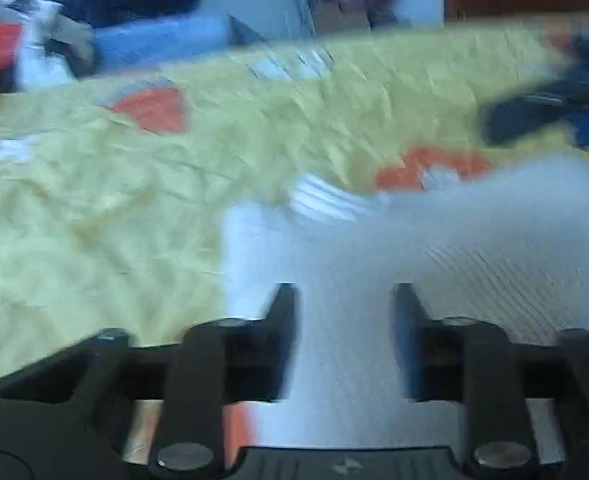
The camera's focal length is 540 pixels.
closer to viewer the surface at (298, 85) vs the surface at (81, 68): surface at (298, 85)
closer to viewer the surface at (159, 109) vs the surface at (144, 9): surface at (159, 109)
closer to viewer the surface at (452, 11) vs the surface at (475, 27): surface at (475, 27)
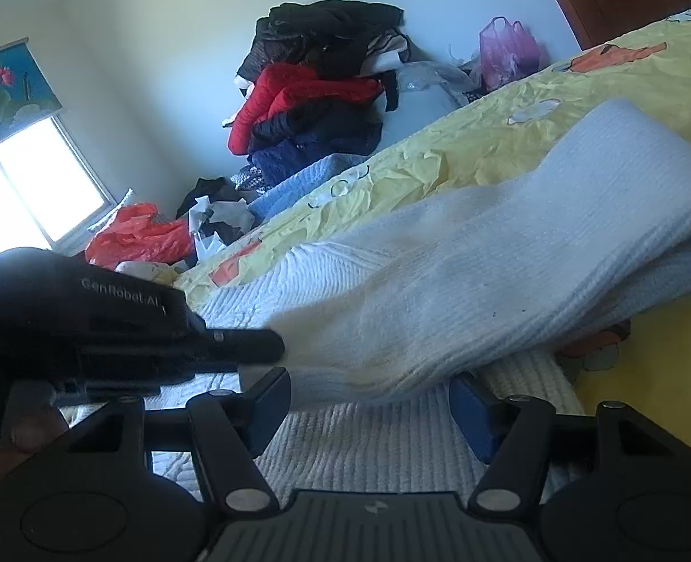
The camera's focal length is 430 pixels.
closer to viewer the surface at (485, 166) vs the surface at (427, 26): surface at (485, 166)
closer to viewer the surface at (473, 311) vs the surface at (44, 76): surface at (473, 311)
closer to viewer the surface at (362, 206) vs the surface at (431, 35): surface at (362, 206)
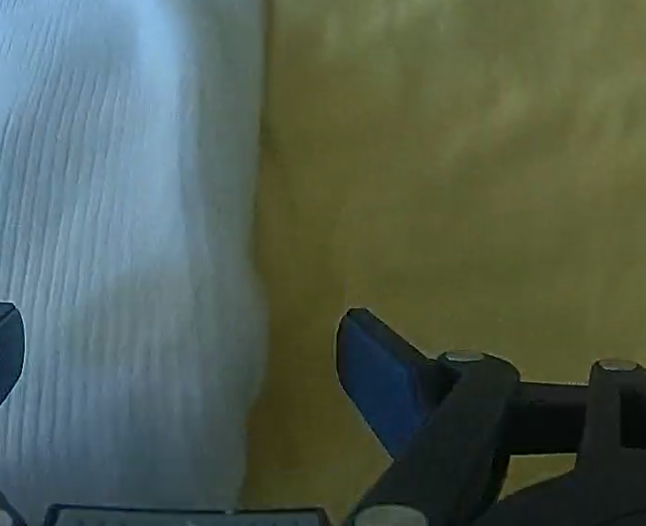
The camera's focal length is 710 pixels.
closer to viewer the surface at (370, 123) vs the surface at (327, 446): surface at (327, 446)
